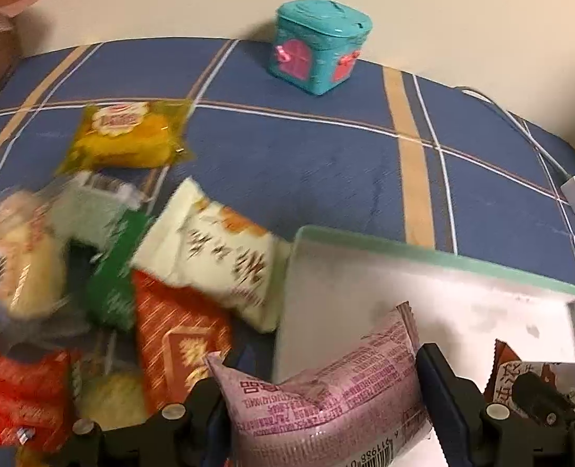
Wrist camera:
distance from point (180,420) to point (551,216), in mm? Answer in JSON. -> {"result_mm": 391}
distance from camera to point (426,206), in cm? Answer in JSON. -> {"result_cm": 24.6}
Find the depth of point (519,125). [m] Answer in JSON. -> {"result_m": 0.349}
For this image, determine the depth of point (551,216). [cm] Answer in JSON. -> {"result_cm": 27.7}
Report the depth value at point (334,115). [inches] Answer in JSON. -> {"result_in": 11.4}
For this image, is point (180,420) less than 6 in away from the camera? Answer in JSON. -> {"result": true}
